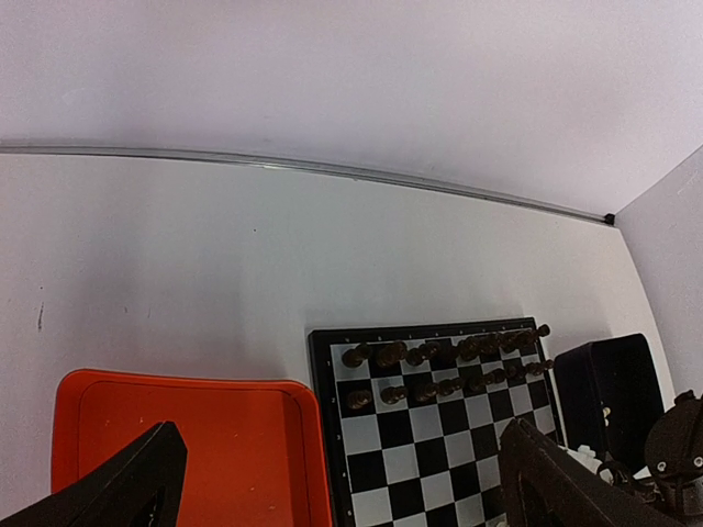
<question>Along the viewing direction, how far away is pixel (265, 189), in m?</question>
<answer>0.393 m</answer>
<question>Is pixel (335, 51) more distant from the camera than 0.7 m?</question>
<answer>no</answer>
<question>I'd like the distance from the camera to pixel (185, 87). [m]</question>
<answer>0.327 m</answer>
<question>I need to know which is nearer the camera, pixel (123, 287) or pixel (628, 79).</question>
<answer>pixel (123, 287)</answer>
